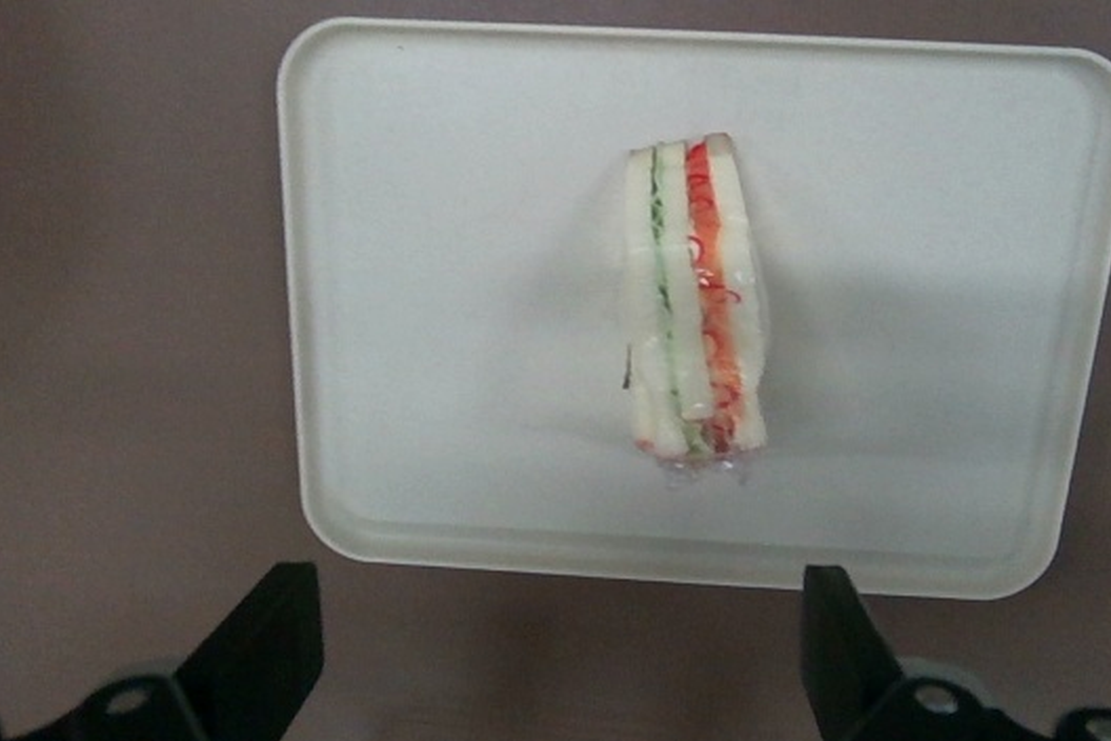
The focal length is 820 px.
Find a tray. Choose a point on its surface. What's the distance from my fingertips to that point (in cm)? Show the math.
Where the fingertips would meet: at (568, 573), depth ≈ 16.3 cm
Tray: at (434, 281), depth ≈ 39.2 cm
Forward = object depth - fingertip depth = 39.2 - 16.3 = 22.9 cm
Right of the fingertips ≈ -8.1 cm
Down from the fingertips ≈ -6.7 cm
Straight-line distance = √(forward² + right² + down²) = √(22.9² + (-8.1)² + (-6.7)²) = 25.2 cm
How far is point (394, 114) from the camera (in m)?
0.374
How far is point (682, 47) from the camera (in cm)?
36.0
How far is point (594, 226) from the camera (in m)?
0.382
